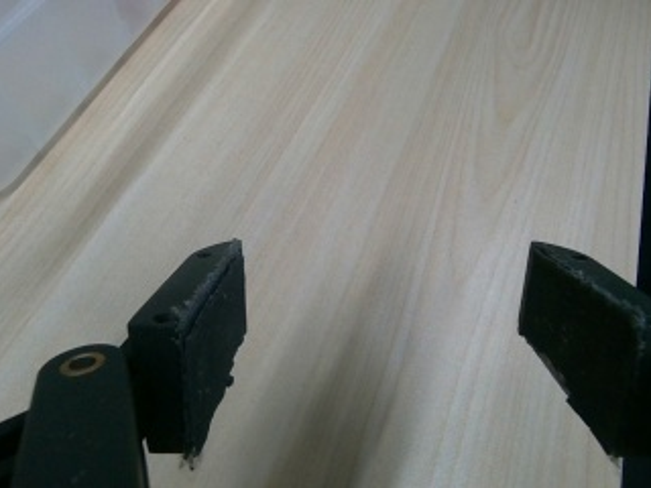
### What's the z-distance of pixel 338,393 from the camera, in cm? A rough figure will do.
about 14 centimetres

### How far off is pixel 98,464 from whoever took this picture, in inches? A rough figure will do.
about 2 inches

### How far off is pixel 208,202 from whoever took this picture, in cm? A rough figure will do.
about 16 centimetres

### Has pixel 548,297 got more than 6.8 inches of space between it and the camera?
no

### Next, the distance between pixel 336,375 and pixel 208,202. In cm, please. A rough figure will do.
about 7 centimetres

